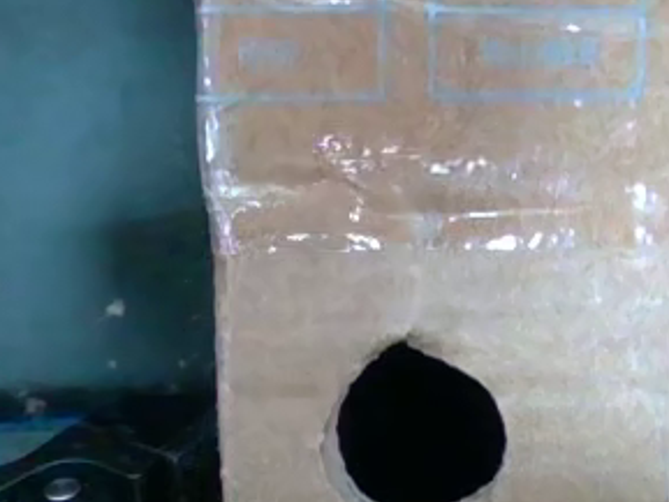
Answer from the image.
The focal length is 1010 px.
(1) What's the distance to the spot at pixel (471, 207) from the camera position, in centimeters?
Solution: 10.5 cm.
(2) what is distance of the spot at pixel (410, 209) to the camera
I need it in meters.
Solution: 0.105 m.
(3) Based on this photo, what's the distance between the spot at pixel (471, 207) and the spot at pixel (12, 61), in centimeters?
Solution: 15.2 cm.
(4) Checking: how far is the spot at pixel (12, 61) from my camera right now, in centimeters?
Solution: 22.7 cm.
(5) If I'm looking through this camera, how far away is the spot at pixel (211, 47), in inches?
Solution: 4.1 in.
